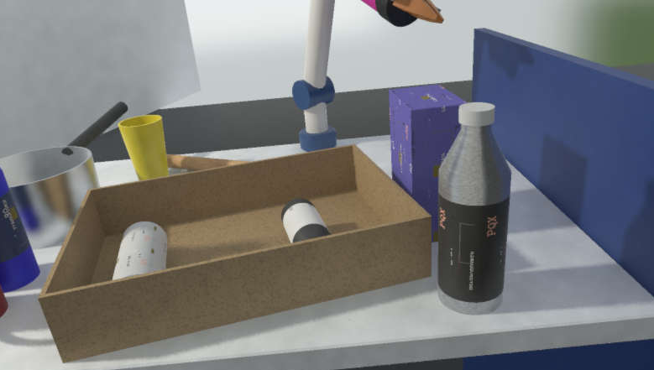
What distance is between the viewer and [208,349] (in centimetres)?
47.0

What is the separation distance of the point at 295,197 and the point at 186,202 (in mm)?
159

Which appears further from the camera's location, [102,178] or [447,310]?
[102,178]

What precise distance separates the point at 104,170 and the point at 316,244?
635 mm

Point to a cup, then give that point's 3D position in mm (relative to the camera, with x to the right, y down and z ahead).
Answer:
[145, 145], at (-301, -65, 824)

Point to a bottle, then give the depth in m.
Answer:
(473, 216), 0.440 m

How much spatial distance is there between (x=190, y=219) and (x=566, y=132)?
0.525 m

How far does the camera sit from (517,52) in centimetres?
75.9

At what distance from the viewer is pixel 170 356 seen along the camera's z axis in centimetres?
46.5

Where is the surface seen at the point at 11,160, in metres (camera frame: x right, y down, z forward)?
(-0.494, -0.038, 0.778)

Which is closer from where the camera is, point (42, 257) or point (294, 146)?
point (42, 257)

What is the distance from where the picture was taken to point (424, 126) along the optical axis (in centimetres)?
55.2

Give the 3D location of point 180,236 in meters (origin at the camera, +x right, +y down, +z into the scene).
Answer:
(-0.200, 0.070, 0.680)

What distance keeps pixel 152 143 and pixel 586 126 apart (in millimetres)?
645

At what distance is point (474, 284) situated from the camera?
1.535ft

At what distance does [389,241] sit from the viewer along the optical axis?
0.516 m

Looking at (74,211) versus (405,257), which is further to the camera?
(74,211)

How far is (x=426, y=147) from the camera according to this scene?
0.563 meters

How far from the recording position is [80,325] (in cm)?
46.0
